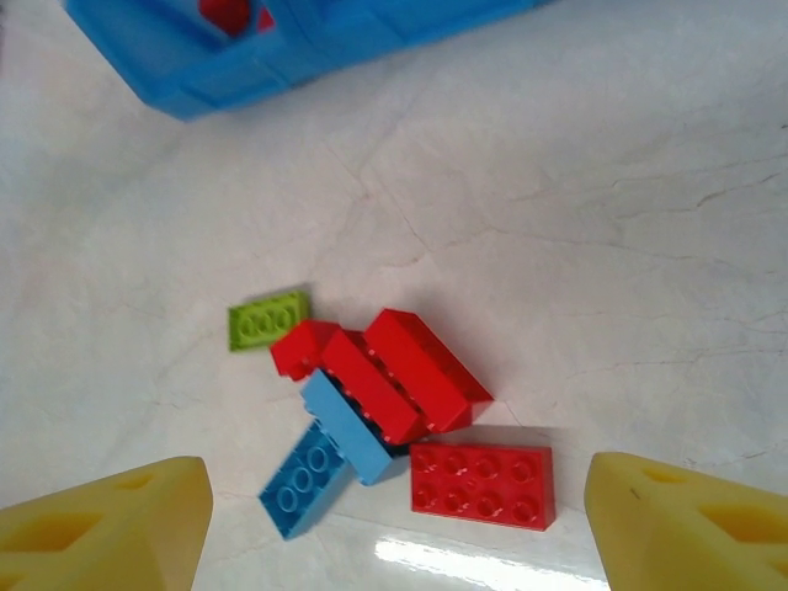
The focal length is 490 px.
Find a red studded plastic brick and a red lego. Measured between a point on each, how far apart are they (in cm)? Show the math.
Red studded plastic brick: at (480, 483), depth ≈ 21.3 cm
Red lego: at (362, 374), depth ≈ 24.0 cm
Offset in the image plane ≈ 6.9 cm
Depth offset = 24.0 - 21.3 = 2.7 cm
Straight-line distance = sqrt(offset in the image plane^2 + depth offset^2) = sqrt(6.9^2 + 2.7^2) = 7.4 cm
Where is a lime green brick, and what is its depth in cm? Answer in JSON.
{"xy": [261, 323], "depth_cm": 31.2}
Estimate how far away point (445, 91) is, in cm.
27.1
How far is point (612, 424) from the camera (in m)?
0.206
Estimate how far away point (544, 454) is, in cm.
20.8
